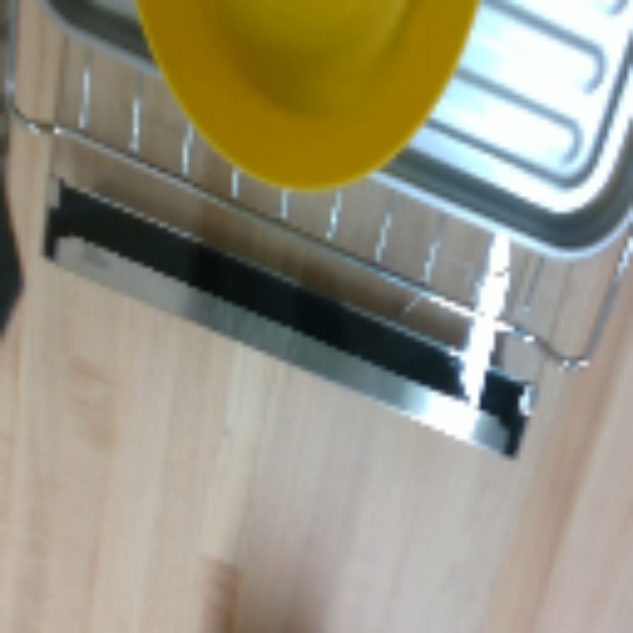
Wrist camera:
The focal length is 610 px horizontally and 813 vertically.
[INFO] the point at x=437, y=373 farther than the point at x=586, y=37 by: 7.6 cm
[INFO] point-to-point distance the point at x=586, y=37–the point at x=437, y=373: 13.3 cm
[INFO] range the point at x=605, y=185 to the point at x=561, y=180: 1.7 cm
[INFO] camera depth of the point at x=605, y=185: 24.7 cm
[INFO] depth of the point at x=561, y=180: 24.9 cm
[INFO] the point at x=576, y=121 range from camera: 24.2 cm
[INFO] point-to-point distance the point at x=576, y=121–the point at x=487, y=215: 4.3 cm
